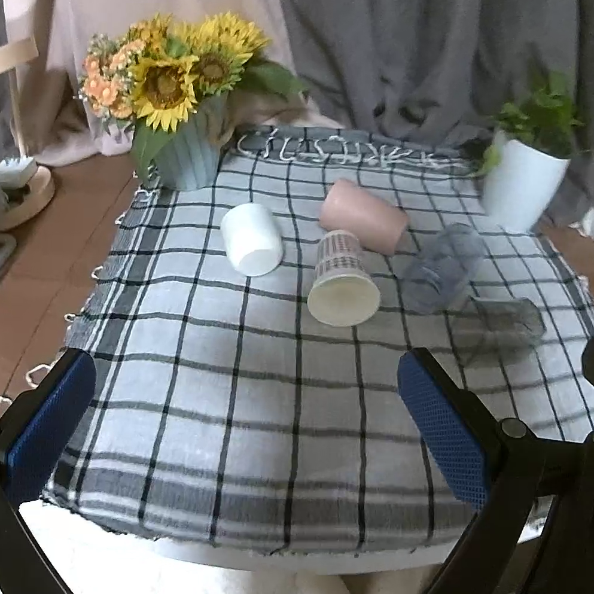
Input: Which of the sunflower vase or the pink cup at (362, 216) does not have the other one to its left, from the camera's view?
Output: the sunflower vase
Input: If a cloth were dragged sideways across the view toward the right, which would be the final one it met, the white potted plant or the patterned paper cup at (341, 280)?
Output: the white potted plant
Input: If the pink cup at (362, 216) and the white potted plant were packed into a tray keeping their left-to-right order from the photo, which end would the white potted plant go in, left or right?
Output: right
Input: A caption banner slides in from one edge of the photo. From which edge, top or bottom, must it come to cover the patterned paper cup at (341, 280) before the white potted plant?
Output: bottom
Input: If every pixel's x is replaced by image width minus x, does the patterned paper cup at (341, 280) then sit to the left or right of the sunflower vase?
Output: left
